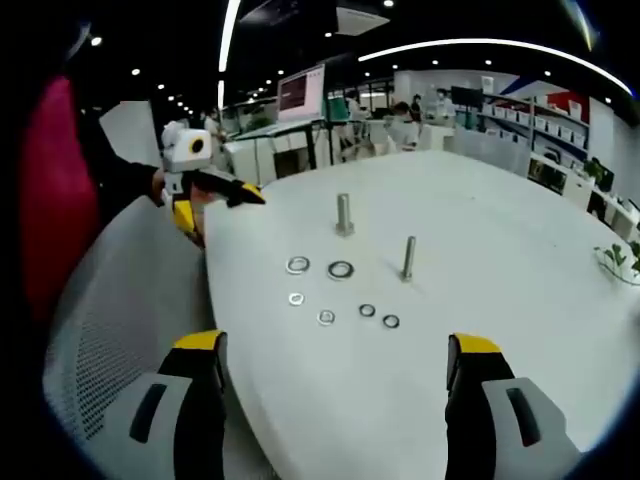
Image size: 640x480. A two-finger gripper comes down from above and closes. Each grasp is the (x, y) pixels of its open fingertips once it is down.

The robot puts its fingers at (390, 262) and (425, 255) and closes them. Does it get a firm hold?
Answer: Yes

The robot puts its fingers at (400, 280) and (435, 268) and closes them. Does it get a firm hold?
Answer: No

